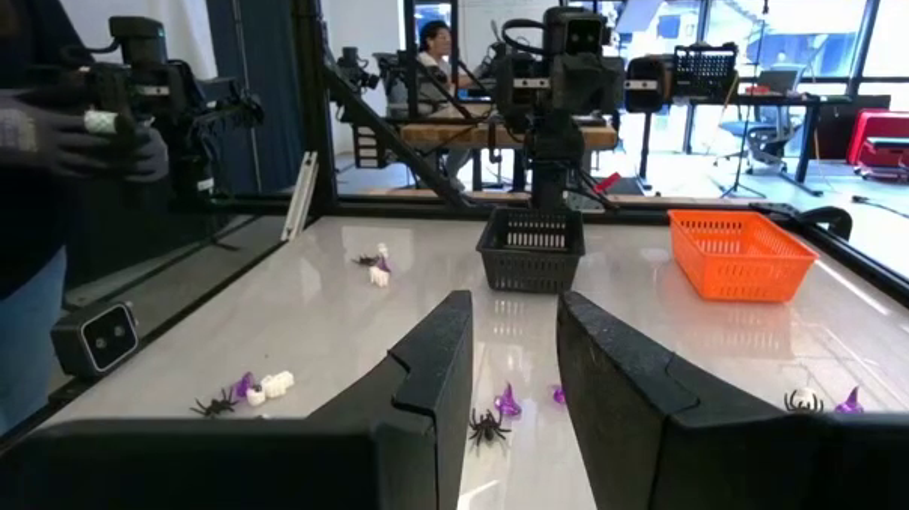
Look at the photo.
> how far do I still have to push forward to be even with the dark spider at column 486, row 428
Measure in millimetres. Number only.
163
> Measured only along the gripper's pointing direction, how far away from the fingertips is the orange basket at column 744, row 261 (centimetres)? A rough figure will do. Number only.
35
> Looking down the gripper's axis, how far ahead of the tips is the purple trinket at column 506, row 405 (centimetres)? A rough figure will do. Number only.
19
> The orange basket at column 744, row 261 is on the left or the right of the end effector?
right
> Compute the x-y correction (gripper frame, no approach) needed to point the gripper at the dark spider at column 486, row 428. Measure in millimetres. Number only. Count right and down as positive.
[-7, 174]
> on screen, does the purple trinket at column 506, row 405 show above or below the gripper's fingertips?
below
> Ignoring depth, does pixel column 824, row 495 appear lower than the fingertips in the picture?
yes
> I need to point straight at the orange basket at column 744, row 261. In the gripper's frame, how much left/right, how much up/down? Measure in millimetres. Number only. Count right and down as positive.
[248, 134]
